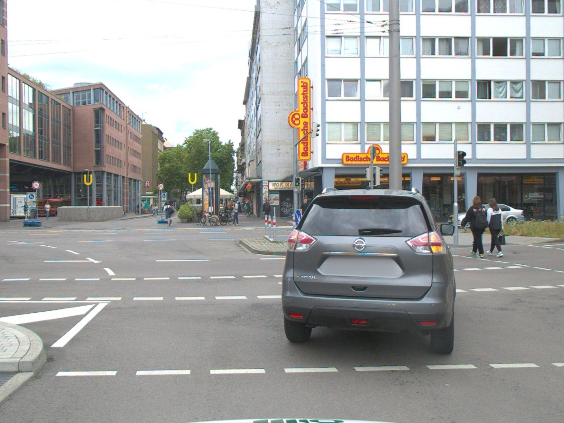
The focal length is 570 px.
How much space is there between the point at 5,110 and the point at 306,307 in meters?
53.5

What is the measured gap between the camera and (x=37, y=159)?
7636 centimetres

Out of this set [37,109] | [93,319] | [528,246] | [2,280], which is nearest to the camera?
[93,319]

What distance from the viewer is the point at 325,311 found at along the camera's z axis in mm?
5434

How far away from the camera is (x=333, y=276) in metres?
5.48

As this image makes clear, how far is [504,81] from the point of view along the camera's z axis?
3990cm

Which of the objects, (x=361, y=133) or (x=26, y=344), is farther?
(x=361, y=133)

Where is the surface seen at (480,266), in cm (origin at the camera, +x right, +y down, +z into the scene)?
(499, 132, 1448)

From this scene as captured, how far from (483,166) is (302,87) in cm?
1378

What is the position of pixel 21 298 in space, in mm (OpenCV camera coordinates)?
(-4238, 1345, 9163)

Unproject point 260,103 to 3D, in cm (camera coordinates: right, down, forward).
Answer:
(-197, -949, 5257)

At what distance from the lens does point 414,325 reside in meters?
5.33

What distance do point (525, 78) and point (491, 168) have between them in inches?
249

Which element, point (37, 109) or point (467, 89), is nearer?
point (467, 89)

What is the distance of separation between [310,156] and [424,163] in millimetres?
7935

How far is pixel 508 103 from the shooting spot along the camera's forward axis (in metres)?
39.9

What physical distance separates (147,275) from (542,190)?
49428 millimetres

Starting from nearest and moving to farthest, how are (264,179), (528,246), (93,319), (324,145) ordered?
(93,319)
(528,246)
(324,145)
(264,179)

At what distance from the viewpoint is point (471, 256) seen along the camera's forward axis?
16854 millimetres

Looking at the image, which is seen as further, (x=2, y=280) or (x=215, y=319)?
(x=2, y=280)

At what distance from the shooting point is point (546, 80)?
40.1m

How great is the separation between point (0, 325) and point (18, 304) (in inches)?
85.7

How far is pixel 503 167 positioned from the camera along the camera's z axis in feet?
132
